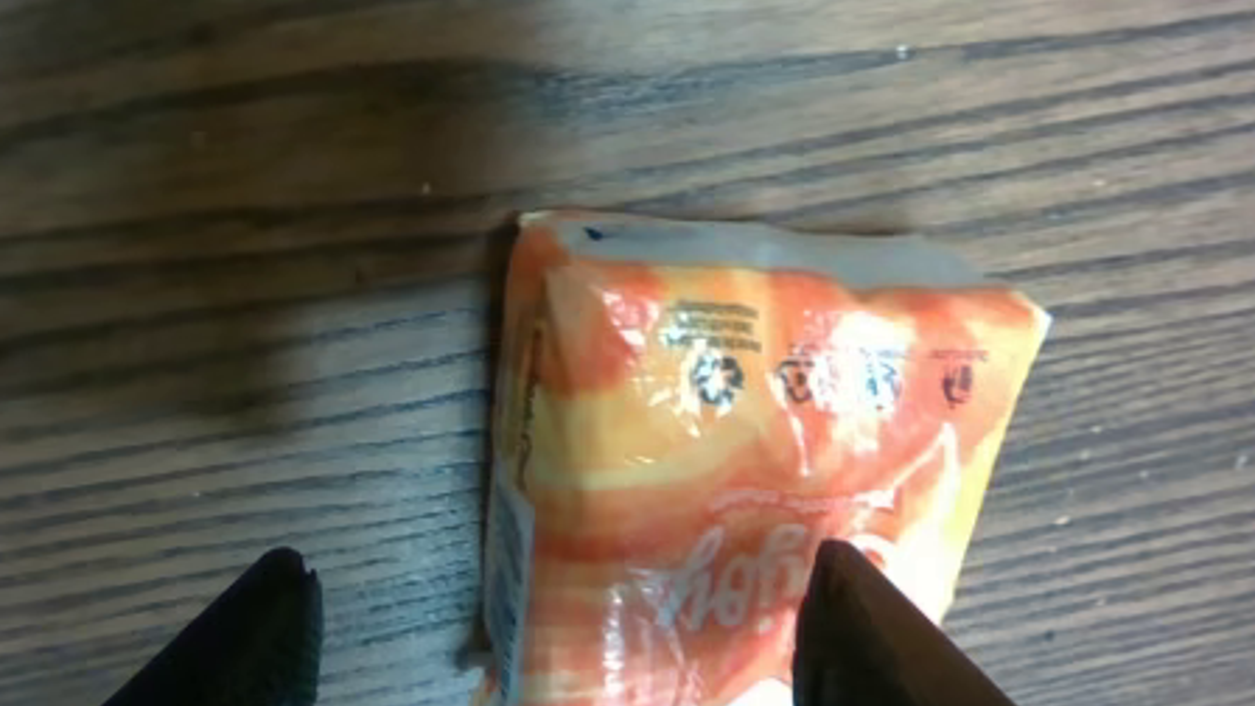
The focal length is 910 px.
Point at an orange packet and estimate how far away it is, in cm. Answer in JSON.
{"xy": [763, 376], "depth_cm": 9.0}
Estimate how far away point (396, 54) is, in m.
0.100
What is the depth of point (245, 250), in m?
0.105
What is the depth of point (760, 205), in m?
0.111
